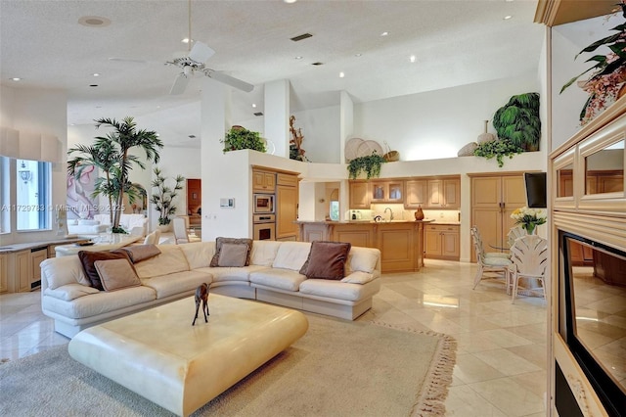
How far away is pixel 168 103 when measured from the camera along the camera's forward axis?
828 cm

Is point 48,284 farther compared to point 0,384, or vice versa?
point 48,284

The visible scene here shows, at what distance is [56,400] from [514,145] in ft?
27.1

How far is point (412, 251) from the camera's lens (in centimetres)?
655

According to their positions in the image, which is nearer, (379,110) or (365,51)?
(365,51)

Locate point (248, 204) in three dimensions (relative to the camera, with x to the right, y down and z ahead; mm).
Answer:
(-1254, -86, 6383)

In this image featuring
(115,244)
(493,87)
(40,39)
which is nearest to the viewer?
(40,39)

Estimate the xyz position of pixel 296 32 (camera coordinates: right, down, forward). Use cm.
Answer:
(-25, -272, 506)

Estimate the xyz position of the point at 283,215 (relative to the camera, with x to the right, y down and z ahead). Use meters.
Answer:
(-0.68, 0.17, 7.44)

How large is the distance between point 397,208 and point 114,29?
7.07m

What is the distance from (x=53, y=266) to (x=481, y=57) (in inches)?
324

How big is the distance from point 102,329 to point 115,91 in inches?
228

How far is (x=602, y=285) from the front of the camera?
137cm

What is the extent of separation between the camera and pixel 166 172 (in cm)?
1352

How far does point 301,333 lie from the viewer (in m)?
2.97

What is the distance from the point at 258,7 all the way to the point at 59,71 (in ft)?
11.8

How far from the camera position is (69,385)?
250 cm

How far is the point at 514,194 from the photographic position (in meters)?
7.28

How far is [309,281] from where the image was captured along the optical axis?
4.06 m

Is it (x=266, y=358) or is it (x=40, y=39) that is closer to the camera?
(x=266, y=358)

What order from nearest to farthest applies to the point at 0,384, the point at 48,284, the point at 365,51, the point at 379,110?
the point at 0,384 → the point at 48,284 → the point at 365,51 → the point at 379,110

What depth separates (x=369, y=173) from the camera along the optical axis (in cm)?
855

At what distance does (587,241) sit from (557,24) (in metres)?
1.34
